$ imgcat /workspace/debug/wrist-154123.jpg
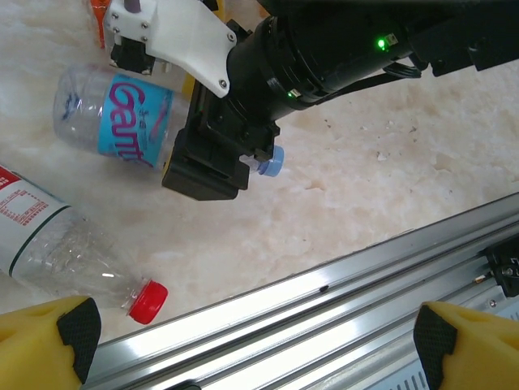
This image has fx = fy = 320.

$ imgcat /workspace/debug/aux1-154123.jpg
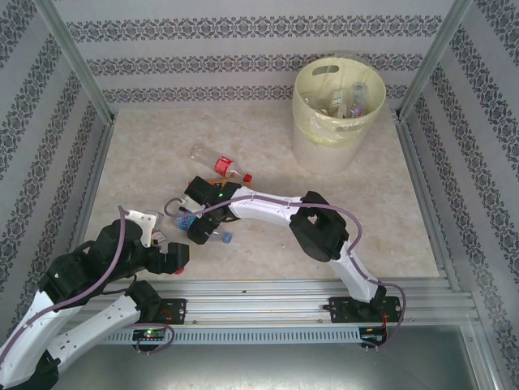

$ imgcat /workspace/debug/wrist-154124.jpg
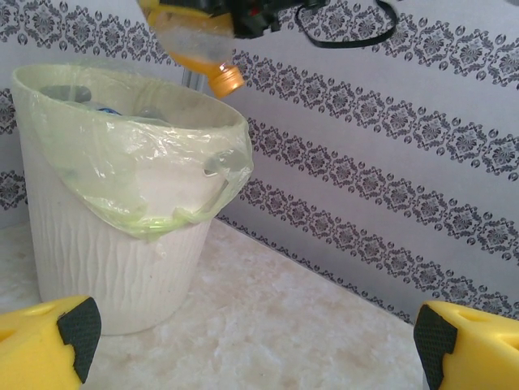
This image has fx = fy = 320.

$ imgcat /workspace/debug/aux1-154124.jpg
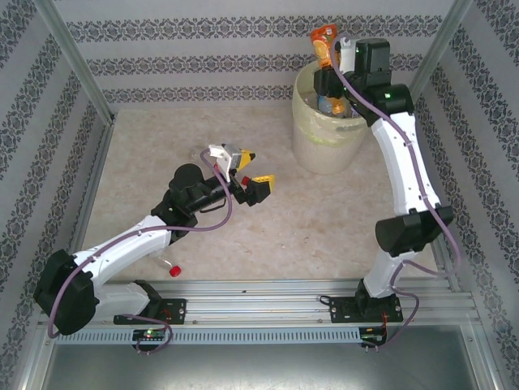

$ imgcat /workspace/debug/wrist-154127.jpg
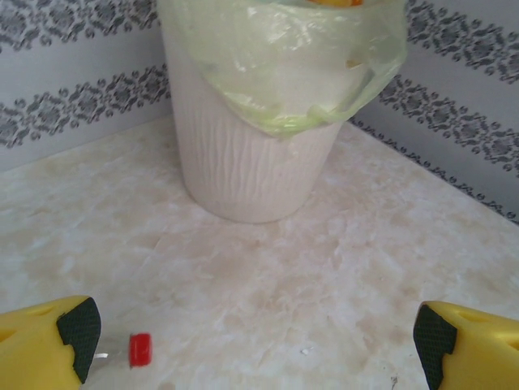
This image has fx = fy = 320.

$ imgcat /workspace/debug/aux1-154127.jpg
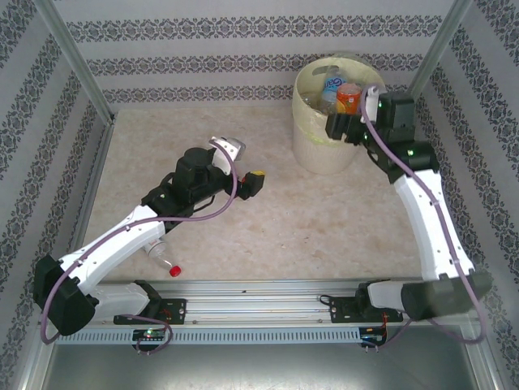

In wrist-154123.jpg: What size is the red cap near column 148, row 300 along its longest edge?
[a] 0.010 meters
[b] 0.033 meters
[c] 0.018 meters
b
